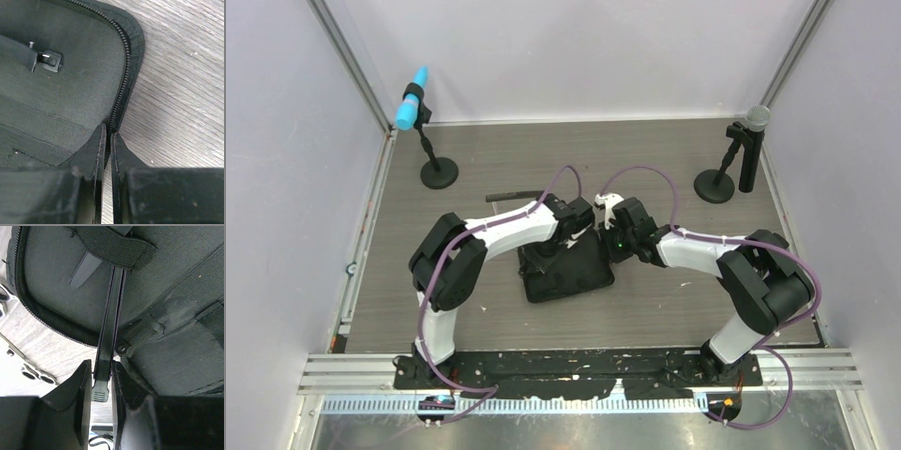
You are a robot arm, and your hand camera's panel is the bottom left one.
What's the camera depth reading for the elastic strap at column 113, row 242 in mm?
Answer: 94 millimetres
What's the depth to the spot at column 185, row 372 in mm?
Answer: 169 millimetres
What's the distance from my viewpoint to the slim black clip at column 110, row 333 in mm?
Answer: 125 millimetres
Depth-wise, the spot at column 200, row 235 or the spot at column 43, row 307: which comes first?
Answer: the spot at column 200, row 235
Checking: how far is the spot at column 140, row 289 from my camera right now in mm?
Answer: 117 millimetres
the spot at column 67, row 390 further than 210 millimetres from cam
Answer: no
How far into the scene is the spot at column 107, row 248, counting from the camera in mm?
Answer: 96 millimetres
